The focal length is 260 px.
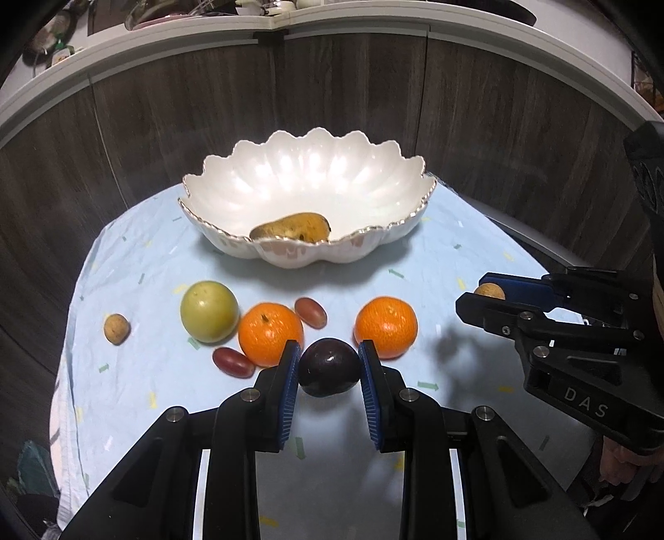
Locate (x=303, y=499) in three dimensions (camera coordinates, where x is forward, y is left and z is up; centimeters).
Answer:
(11.1, 1.5, -13.0)

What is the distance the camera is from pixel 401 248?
0.851ft

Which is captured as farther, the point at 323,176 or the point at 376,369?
the point at 323,176

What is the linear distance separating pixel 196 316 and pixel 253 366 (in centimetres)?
5.4

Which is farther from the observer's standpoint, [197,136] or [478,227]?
[197,136]

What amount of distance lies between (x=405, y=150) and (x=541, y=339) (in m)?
0.49

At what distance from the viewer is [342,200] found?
31.4cm

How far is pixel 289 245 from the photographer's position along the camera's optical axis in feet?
0.55

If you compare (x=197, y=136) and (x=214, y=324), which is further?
(x=197, y=136)

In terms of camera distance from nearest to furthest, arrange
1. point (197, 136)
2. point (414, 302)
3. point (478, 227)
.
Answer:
point (414, 302) < point (478, 227) < point (197, 136)

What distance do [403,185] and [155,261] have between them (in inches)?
12.18

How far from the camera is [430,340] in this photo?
0.613 ft

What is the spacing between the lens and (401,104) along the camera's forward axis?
0.39m

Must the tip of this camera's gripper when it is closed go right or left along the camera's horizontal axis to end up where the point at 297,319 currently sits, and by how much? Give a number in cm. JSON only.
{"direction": "left", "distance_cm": 2.2}

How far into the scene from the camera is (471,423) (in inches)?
2.37

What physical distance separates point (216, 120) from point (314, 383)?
578mm

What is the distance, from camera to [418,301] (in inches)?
8.40

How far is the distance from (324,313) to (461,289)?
133mm

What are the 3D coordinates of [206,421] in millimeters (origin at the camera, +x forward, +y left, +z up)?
(67, 40, -45)

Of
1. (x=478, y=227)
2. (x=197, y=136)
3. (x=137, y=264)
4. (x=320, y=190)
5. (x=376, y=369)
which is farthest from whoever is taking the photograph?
(x=197, y=136)

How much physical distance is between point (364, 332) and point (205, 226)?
138mm

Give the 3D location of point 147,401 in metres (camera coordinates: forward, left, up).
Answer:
(0.144, 0.140, -0.092)

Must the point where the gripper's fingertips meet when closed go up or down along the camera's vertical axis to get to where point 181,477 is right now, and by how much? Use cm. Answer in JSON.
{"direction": "down", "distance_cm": 1.6}

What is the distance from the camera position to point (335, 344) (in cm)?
10.8

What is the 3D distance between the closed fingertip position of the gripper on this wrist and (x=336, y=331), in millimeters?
64

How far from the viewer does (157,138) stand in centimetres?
35.2

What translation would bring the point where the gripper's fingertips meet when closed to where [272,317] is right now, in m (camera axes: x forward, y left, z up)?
(0.033, 0.037, 0.011)
